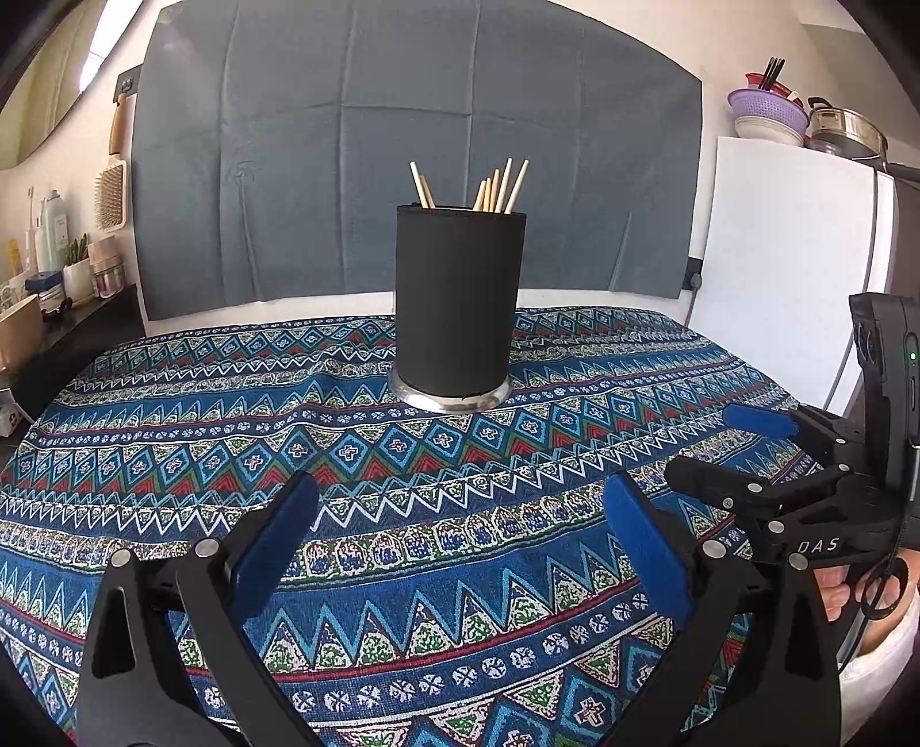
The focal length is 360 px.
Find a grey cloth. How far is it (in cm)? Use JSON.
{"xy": [282, 120], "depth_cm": 38.4}
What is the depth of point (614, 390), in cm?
35.0
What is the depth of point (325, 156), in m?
0.44
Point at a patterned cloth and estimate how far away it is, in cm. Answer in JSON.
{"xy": [461, 597], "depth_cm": 15.5}
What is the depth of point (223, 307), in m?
0.50
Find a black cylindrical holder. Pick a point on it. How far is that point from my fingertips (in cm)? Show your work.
Where the fingertips would meet: at (457, 467), depth ≈ 13.1 cm
Black cylindrical holder: at (458, 260), depth ≈ 24.8 cm
Ahead = object depth - fingertip depth = 24.8 - 13.1 = 11.7 cm
Right of the fingertips ≈ 0.0 cm
Down from the fingertips ≈ -11.8 cm
Distance = √(ahead² + right² + down²) = √(11.7² + 0.0² + (-11.8)²) = 16.6 cm
